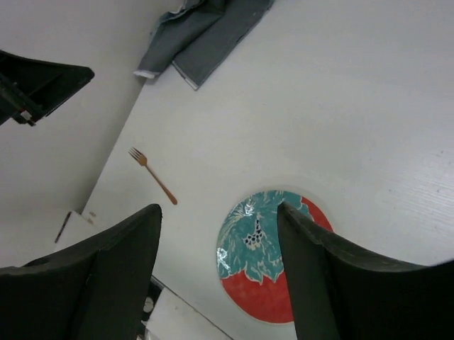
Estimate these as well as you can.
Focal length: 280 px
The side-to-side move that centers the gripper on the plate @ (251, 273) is 4.6 cm to the right.
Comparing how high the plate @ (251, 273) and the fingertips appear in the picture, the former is lower.
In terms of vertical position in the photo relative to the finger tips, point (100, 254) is further down.
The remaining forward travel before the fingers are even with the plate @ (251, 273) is 9.5 cm.
